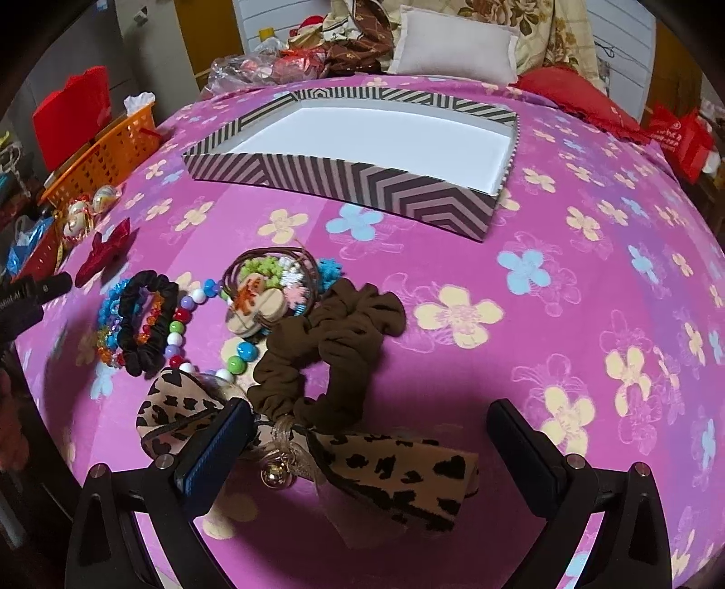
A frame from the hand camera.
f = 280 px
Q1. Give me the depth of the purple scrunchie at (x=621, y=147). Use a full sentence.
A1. This photo doesn't show any purple scrunchie.

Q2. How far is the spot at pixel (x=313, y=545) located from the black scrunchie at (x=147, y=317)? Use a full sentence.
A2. In the real scene, the spot at pixel (x=313, y=545) and the black scrunchie at (x=147, y=317) are separated by 16.7 cm, point to point.

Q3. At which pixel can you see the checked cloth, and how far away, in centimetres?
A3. I can't spot any checked cloth.

